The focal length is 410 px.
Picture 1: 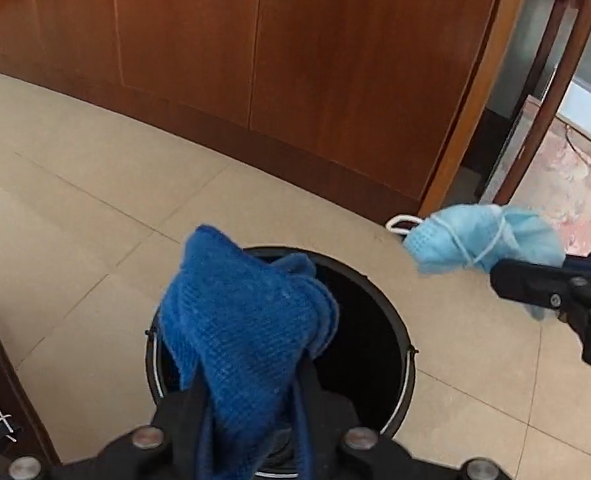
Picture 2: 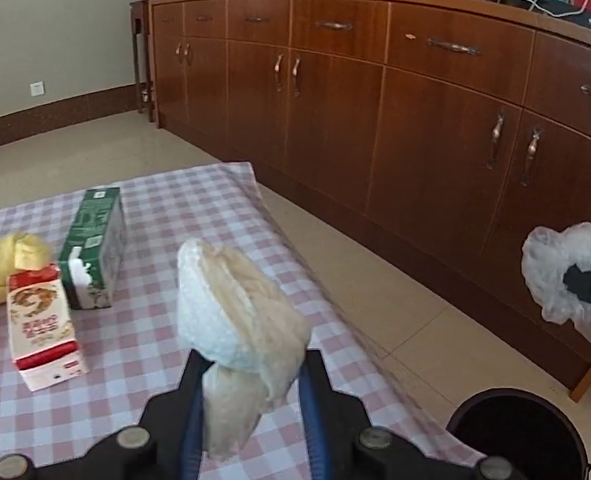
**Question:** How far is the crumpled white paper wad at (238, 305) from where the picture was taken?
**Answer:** 10.8 centimeters

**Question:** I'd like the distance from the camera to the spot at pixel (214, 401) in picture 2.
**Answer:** 9.9 centimeters

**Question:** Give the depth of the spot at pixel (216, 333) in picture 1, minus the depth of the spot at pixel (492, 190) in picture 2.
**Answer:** -74.3 centimeters

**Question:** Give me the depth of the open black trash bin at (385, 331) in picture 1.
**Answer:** 39.5 centimeters

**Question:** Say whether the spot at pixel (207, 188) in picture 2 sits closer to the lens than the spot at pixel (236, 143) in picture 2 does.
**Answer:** Yes

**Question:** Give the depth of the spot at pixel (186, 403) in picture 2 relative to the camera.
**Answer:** 8.5 centimeters

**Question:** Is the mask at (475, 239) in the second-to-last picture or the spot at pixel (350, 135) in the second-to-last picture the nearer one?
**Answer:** The mask at (475, 239) in the second-to-last picture

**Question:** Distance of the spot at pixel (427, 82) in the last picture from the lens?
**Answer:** 88.8 centimeters

